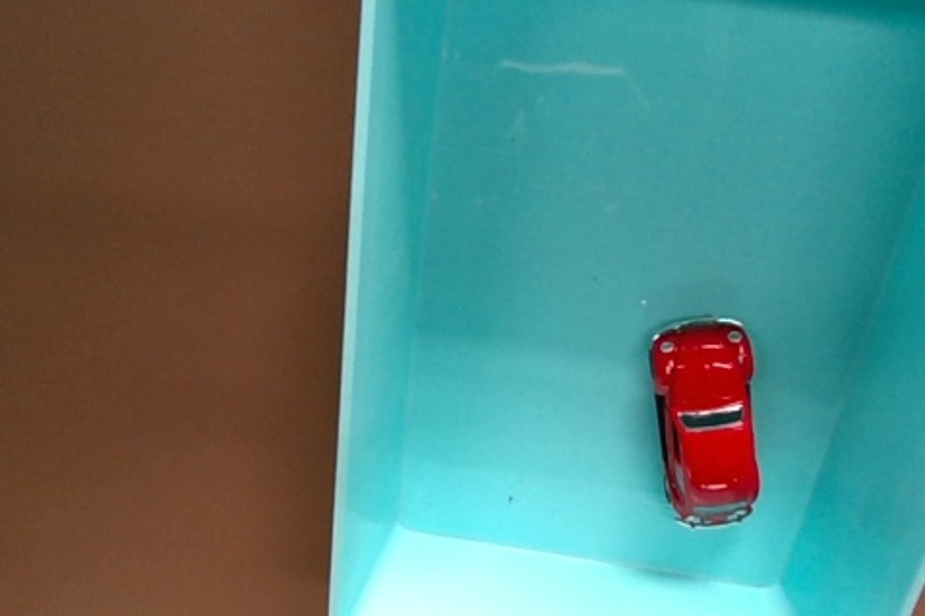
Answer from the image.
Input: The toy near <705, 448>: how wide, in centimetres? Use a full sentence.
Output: A grasp on the toy near <705, 448> requires a jaw opening of about 4.3 centimetres.
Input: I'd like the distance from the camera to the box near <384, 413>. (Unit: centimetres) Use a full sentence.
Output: Along the camera's viewing axis, the box near <384, 413> is 35.4 centimetres out.
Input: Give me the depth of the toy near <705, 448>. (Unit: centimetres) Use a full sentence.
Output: In this image, the depth of the toy near <705, 448> is roughly 36.1 centimetres.
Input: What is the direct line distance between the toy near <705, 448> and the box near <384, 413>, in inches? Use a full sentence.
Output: Taking depth into account, the toy near <705, 448> and the box near <384, 413> are 6.1 inches apart.
